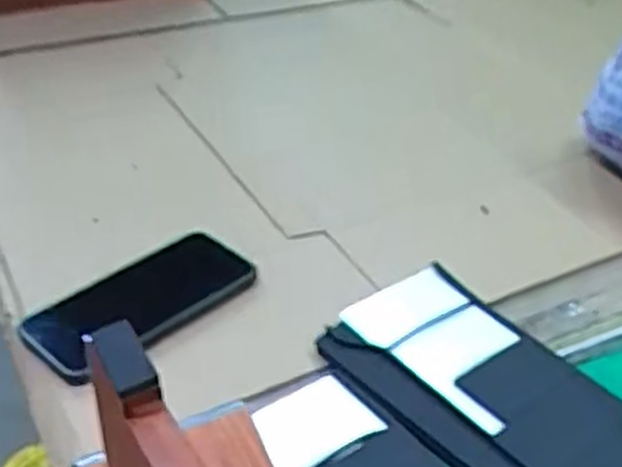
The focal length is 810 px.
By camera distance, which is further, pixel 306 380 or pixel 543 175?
pixel 543 175

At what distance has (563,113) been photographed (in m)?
1.450

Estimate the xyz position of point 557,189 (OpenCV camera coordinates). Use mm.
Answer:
(260, -46, 827)

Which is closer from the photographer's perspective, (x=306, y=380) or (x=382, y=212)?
(x=306, y=380)

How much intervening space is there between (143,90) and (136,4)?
24.9 cm

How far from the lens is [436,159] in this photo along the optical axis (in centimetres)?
146.9

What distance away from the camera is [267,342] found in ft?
2.277

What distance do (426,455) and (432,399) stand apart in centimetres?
4.4

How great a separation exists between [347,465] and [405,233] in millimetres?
1110

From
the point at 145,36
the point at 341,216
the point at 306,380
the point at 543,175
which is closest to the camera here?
the point at 306,380

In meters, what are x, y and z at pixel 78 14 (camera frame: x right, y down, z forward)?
(-0.317, -0.301, 1.150)

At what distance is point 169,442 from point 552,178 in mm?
633

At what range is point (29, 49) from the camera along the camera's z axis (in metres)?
1.077

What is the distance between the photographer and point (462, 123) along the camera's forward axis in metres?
1.424

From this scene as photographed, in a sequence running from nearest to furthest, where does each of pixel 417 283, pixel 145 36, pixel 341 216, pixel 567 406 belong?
pixel 567 406, pixel 417 283, pixel 145 36, pixel 341 216

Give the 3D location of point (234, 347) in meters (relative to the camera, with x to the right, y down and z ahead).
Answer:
(-0.061, 0.093, 0.664)

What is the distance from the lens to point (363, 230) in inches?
61.51

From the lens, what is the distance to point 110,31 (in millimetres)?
1112

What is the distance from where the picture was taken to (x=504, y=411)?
0.504 meters

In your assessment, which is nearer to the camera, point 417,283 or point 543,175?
point 417,283

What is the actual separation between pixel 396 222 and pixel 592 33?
495 millimetres

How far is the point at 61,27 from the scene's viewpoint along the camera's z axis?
1.113m

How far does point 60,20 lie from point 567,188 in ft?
2.336
